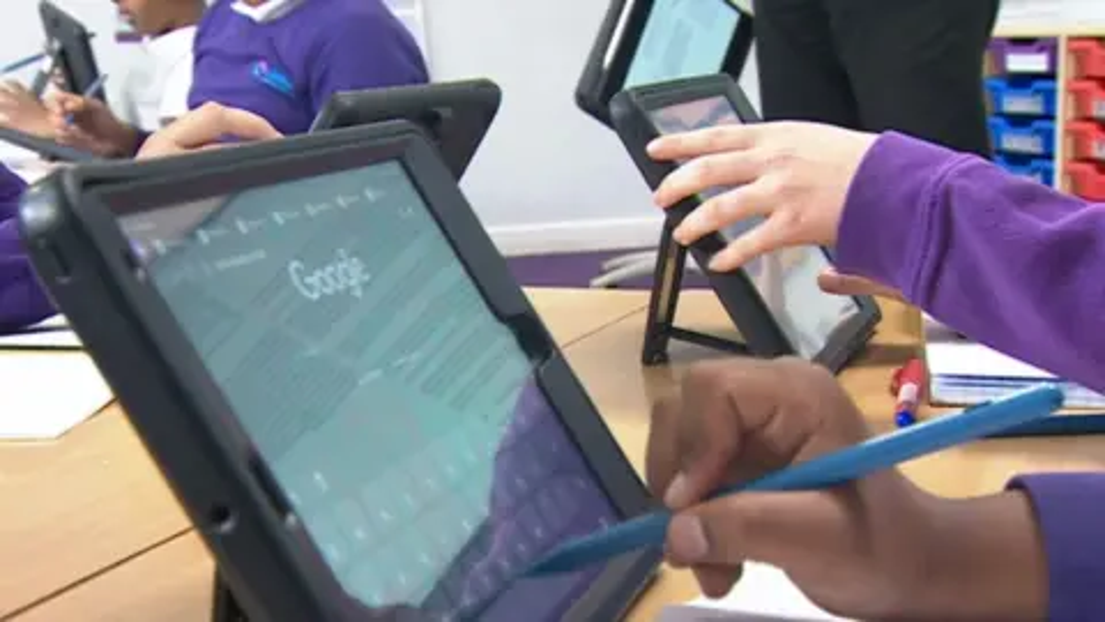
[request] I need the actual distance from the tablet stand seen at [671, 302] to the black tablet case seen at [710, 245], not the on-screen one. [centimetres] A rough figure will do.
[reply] around 19 centimetres
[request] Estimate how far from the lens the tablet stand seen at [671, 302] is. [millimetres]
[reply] around 1697 millimetres
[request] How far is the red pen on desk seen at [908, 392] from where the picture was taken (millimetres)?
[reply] around 1506 millimetres
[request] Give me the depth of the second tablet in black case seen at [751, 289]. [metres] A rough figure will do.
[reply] around 1.52 metres
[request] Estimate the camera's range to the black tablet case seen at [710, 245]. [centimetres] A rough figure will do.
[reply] around 151 centimetres
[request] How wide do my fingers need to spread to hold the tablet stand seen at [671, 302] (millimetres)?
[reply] around 93 millimetres
